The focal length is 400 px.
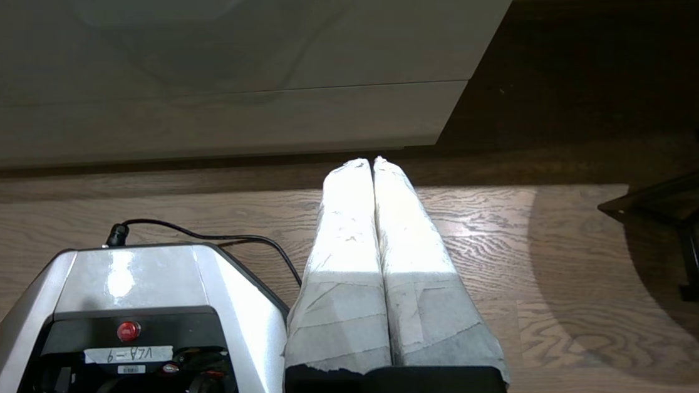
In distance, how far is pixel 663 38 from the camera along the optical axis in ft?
3.116

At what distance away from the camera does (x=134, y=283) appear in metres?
0.588

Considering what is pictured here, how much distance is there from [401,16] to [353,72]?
124 millimetres

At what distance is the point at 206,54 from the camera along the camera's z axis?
1.653ft

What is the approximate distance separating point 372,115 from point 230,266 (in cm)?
34.4

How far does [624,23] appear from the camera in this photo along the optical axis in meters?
0.961

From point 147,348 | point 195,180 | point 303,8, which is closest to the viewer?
point 303,8

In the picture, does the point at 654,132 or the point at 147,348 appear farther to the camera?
the point at 654,132

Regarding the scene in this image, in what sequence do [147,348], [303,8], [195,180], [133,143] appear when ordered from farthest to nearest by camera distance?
1. [195,180]
2. [133,143]
3. [147,348]
4. [303,8]

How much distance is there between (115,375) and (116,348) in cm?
4.5

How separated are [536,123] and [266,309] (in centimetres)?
70.0

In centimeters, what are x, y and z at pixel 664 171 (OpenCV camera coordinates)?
(66.9, -5.3, 87.6)

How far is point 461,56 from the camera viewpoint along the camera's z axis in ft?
1.773

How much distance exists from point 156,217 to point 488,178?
72.5 centimetres

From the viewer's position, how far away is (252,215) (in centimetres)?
87.1

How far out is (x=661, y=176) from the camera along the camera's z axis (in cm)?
87.3

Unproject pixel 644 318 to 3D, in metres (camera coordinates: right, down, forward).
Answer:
(0.589, 0.245, 0.823)

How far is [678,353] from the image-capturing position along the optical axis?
0.810 metres

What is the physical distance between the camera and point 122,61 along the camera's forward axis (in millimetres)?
502

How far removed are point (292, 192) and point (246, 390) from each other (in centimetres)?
43.0

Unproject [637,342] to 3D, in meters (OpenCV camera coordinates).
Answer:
(0.569, 0.289, 0.812)

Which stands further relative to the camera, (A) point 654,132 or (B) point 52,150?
(A) point 654,132

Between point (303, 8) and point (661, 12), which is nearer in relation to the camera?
point (303, 8)
